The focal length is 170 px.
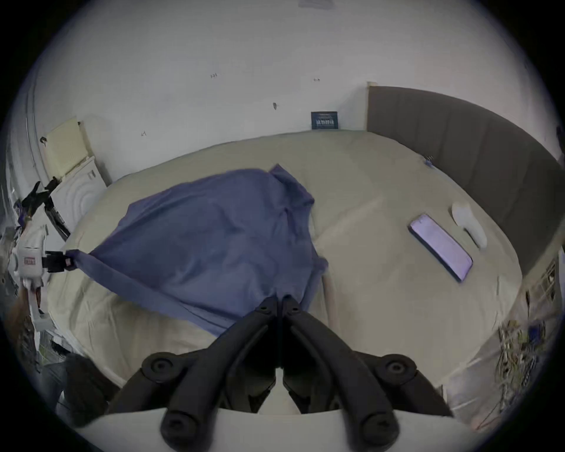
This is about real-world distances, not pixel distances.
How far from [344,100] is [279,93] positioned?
41.8cm

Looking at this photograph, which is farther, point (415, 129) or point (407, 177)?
point (415, 129)

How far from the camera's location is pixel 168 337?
0.169 meters

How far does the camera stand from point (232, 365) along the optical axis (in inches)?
1.81

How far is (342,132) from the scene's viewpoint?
2.715ft

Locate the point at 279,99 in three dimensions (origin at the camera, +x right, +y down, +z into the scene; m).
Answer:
(-0.019, -0.766, 0.825)

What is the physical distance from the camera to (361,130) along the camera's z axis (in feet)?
2.797

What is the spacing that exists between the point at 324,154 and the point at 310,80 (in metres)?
0.631

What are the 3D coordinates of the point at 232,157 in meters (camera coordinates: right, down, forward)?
(-0.219, -0.303, 0.674)

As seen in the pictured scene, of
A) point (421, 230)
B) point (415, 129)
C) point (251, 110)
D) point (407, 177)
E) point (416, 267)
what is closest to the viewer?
point (416, 267)

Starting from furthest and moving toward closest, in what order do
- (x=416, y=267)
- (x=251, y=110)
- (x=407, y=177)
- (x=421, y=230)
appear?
(x=251, y=110)
(x=407, y=177)
(x=421, y=230)
(x=416, y=267)

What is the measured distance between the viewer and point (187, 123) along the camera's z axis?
0.851m

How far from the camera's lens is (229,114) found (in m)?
0.861

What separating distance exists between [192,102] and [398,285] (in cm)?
127.6

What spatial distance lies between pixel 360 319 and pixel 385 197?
0.932 ft

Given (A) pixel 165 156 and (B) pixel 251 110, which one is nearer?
(B) pixel 251 110

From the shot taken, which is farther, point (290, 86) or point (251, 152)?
point (290, 86)

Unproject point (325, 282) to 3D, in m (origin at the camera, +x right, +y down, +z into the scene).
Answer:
(0.064, 0.082, 0.233)

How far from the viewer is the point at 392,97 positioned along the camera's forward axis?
531 millimetres

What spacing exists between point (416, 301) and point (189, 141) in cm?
132.2

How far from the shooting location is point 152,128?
81.7 centimetres

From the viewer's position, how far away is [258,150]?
0.696 metres

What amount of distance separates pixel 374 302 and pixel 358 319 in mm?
34
